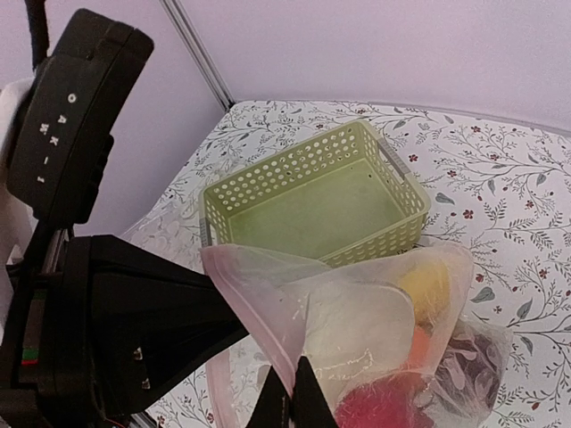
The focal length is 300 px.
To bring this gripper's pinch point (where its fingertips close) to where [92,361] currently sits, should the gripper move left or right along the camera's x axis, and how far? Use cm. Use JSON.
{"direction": "left", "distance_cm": 5.9}

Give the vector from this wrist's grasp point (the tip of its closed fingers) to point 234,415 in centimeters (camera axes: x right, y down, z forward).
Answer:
(-7.0, 21.2, 24.0)

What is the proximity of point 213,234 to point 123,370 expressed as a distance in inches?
16.38

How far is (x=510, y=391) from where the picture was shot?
24.0 cm

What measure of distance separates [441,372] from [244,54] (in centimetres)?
73.5

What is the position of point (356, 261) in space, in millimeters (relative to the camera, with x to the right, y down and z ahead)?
(90, 63, 380)

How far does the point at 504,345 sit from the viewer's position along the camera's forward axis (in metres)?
0.27

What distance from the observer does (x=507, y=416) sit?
22.5 centimetres

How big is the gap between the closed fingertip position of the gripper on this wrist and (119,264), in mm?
70

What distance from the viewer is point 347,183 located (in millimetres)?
498

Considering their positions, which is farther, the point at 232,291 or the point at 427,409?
the point at 427,409

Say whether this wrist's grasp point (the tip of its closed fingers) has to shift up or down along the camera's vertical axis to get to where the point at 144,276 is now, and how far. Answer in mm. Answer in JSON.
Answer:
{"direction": "up", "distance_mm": 29}

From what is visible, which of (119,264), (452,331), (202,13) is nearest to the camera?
(119,264)

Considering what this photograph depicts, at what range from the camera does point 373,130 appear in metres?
0.43

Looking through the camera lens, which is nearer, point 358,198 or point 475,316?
point 475,316

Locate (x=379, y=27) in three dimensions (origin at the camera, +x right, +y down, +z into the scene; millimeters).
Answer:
(171, -341, 471)

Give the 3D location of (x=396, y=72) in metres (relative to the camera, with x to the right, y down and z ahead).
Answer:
(0.219, -0.278, 0.535)

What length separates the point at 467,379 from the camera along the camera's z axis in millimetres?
260

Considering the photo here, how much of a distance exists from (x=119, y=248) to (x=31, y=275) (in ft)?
0.12

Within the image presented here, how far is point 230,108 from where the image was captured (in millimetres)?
840

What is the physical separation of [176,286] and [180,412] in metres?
0.38

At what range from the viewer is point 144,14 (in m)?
0.56

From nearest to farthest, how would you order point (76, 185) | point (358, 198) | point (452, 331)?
point (76, 185), point (452, 331), point (358, 198)

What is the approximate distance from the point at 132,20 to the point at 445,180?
72.2 centimetres

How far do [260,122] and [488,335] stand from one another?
0.62m

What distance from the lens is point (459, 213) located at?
15.60 inches
